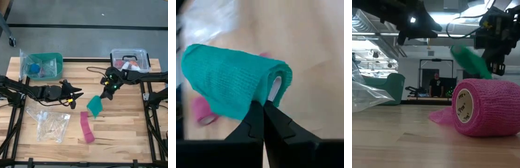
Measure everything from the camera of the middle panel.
Q1. From this vantage point, how far off is the bandage near column 234, row 84?
A1. It's roughly 4.4in from the lens.

Q2. From this vantage point, how far off is the spot at pixel column 219, row 135?
A2. It's roughly 12.6in from the lens.

Q3. From this vantage point, how far off is the spot at pixel column 252, row 124?
A3. It's roughly 2.7in from the lens.

Q4. From this vantage point, how far off is the spot at pixel column 286, row 123?
A4. It's roughly 2.8in from the lens.

